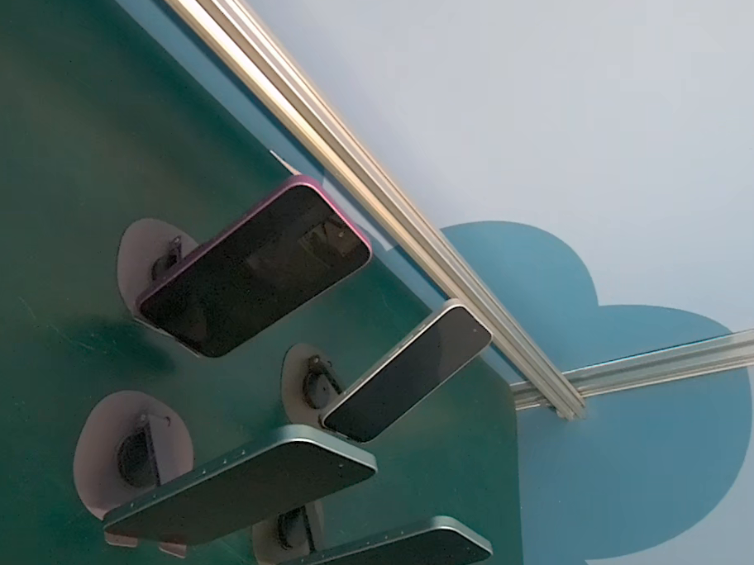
1. open gripper how much for the purple-edged phone at pixel [292, 245]?
0.067 m
2. Quick check: how far is the dark phone at pixel [435, 545] from the purple-edged phone at pixel [292, 245]?
0.195 m
